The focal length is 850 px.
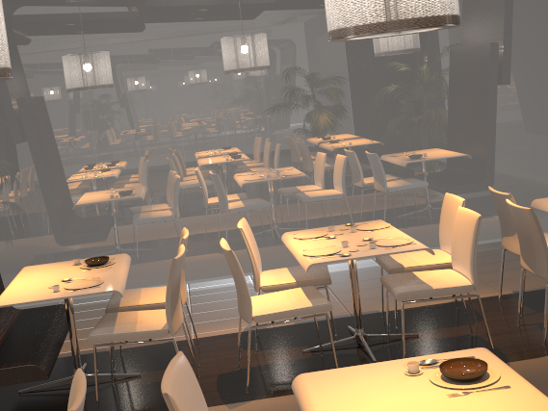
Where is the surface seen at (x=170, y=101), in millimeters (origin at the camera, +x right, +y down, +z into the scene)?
(-941, -949, 7701)

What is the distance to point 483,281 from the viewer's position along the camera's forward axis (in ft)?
23.3

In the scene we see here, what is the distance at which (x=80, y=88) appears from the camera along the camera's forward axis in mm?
7584

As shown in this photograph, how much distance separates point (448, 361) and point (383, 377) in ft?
0.78

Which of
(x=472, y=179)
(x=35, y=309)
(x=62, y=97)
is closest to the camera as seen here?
(x=35, y=309)

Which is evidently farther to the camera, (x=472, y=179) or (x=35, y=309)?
(x=472, y=179)

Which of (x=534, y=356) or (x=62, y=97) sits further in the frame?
(x=62, y=97)

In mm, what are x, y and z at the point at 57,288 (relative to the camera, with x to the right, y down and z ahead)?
(-1307, 498, 5133)

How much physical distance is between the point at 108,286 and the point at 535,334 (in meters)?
2.77

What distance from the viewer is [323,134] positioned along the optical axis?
7.92m

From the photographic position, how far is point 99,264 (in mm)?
5758

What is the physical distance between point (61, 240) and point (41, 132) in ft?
3.28

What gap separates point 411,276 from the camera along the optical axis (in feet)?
18.4

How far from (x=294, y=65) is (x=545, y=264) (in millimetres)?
3290

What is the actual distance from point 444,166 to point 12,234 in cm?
406

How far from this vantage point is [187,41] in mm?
7649

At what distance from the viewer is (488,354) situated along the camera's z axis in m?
3.26

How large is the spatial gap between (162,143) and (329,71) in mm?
1685

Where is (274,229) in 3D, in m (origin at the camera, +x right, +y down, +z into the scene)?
(0.00, 0.22, 7.98)

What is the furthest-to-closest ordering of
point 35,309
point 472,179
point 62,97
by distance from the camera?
point 472,179 → point 62,97 → point 35,309

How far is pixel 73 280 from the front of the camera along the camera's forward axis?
17.8ft

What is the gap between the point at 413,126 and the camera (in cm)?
802

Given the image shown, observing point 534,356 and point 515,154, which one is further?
point 515,154
